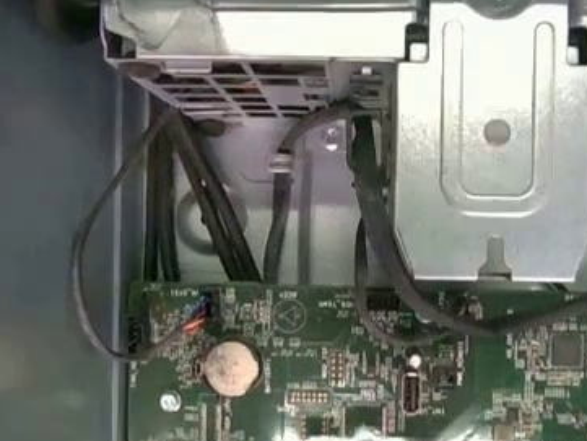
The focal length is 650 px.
Depth of point (140, 233) from the viewer in centimetres?

26.0 centimeters

How far away does the green motherboard at (561, 376) sit from the point where this was shot in centimetres?

22.9 centimeters

What is the direct line distance between the round coin battery at (230, 363) and the green motherboard at (561, 376) in centimetres?

12.3 centimeters

From the camera, how far is point (552, 303) in centimetres?

22.6 centimeters

Where along the depth axis is point (498, 235), counting from the camera in centimetres?

15.2 centimeters

If I'm looking through this camera, how far away is the round coin battery at (230, 363) in centimetres?

23.6 centimeters

how far point (60, 114) from point (140, 233)
Measure in centimetres.

7.2 centimeters

